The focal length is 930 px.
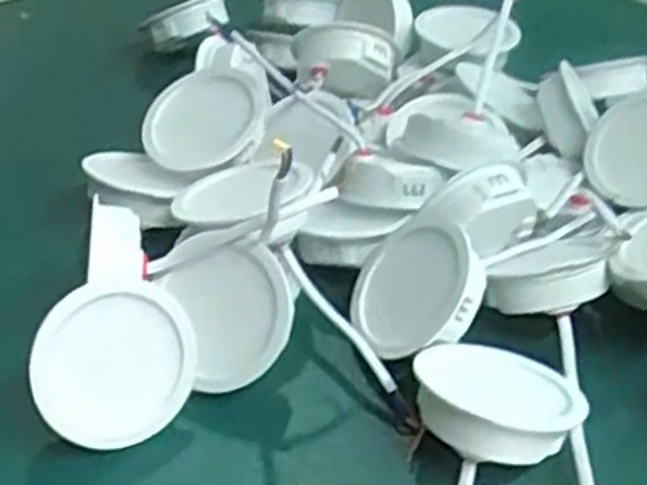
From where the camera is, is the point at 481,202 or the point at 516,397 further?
the point at 481,202

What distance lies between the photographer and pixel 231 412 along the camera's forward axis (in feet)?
1.373

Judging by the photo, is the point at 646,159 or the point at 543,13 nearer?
the point at 646,159

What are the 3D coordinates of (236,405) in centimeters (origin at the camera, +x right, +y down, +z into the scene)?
(-4.0, 7.4, 42.1)

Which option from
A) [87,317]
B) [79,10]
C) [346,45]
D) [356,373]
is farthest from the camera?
[79,10]

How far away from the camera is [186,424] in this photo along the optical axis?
0.412 meters

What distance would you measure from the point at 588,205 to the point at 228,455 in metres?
0.242

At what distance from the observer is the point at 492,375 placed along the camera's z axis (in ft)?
1.331

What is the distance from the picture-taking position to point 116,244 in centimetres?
41.6

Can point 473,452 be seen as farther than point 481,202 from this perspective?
No

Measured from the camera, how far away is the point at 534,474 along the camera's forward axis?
1.244ft

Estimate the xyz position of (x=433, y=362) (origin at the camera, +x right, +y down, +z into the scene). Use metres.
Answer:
(0.048, 0.052, 0.408)

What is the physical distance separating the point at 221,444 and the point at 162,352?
0.156ft

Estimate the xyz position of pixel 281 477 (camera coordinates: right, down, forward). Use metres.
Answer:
(-0.018, 0.100, 0.393)

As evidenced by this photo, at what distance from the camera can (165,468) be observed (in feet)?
1.292

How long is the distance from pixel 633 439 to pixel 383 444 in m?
0.109

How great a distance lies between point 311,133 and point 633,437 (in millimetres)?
228

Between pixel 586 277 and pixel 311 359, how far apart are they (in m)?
0.135

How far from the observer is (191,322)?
1.374 ft

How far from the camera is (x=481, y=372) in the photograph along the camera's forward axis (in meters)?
0.409

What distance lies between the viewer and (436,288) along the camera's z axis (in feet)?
1.375

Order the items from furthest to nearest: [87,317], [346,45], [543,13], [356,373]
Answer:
1. [543,13]
2. [346,45]
3. [356,373]
4. [87,317]

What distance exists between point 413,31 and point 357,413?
0.313 meters
